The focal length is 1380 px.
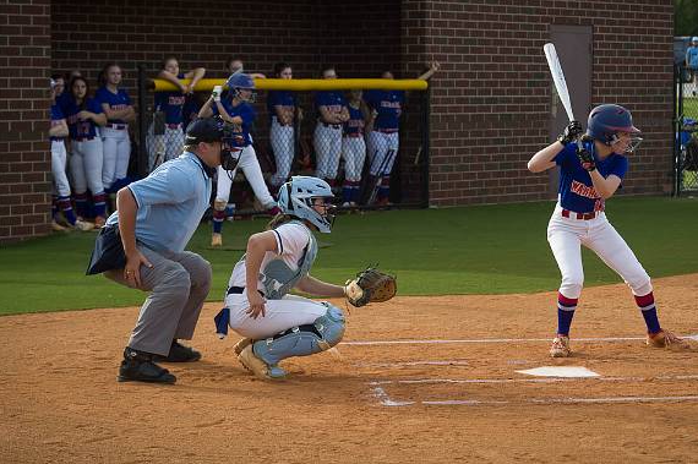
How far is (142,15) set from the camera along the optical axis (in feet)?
69.5

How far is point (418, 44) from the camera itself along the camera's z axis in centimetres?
2100

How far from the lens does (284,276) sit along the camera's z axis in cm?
845

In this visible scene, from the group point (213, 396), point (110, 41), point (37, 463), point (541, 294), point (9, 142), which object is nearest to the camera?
point (37, 463)

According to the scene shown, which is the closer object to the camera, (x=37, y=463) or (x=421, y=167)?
(x=37, y=463)

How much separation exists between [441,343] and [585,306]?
2.18 m

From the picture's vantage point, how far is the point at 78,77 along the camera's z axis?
17.4 metres

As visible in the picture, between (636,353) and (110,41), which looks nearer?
(636,353)

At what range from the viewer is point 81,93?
17.4 meters

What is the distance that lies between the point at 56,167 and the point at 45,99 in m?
0.97

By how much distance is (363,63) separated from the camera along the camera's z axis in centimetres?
2254

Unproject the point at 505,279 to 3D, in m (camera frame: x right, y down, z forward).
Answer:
(1.47, 0.45, 13.03)

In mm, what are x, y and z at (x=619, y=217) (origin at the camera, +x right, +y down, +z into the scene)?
(3842, -209, 19622)

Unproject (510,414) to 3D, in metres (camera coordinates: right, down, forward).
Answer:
(0.86, 0.97, 7.39)

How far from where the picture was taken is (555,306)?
37.0ft

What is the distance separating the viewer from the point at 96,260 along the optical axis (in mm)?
8462

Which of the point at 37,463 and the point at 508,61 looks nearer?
the point at 37,463

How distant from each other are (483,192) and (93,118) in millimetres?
7173

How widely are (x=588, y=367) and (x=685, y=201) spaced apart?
1456 centimetres

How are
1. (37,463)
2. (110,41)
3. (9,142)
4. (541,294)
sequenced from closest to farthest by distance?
(37,463) → (541,294) → (9,142) → (110,41)

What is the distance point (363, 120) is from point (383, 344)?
11094mm

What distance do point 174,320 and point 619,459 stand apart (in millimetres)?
3043

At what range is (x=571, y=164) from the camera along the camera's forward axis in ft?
29.8
